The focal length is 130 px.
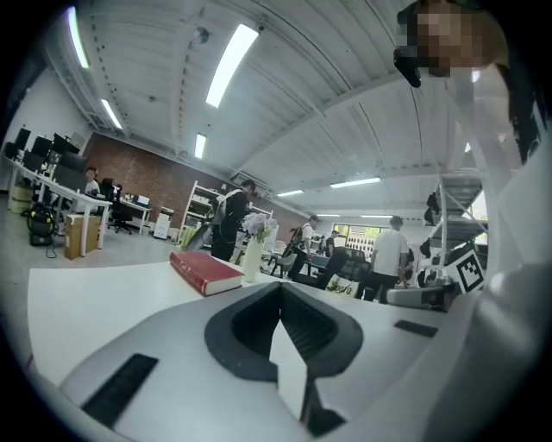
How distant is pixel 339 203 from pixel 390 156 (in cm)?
300.3

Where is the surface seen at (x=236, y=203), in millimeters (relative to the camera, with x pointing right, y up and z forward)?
(-502, 206, 1539)

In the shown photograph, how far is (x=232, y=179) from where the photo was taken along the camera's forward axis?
448.5 cm

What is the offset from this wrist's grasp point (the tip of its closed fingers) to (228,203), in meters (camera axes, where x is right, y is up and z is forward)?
(-0.609, 0.261, 1.425)

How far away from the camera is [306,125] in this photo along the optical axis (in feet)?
5.719

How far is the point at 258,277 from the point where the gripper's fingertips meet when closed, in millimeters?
575

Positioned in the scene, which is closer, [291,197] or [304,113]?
[304,113]

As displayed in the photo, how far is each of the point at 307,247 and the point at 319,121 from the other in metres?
2.369

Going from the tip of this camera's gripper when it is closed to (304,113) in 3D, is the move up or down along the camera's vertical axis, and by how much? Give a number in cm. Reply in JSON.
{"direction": "up", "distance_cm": 172.8}

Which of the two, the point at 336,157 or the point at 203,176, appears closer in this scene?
the point at 336,157

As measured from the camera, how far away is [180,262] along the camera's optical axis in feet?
1.279

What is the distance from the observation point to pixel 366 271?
1.448 m

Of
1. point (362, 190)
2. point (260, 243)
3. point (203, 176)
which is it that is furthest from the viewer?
point (203, 176)

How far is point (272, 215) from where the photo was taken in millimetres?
5224

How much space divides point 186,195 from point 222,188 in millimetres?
1231

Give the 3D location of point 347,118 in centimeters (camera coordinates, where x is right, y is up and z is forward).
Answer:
(104.0, 153.2, 153.7)

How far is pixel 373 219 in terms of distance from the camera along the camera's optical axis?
464.8 cm

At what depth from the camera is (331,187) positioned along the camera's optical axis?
384.4 cm

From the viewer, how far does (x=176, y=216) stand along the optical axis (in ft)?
11.529

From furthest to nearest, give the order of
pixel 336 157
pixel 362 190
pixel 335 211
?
pixel 335 211
pixel 362 190
pixel 336 157

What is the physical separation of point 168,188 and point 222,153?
6.870 ft

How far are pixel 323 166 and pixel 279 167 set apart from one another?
3.962 feet

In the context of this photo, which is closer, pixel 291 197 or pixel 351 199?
pixel 351 199

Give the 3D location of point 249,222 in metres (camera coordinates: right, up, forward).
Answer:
(-0.114, -0.008, 0.516)

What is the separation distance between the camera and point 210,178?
4184 mm

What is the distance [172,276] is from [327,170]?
3507 millimetres

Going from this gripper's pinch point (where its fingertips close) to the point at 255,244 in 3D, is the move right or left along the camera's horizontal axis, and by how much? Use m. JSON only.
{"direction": "left", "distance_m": 0.103}
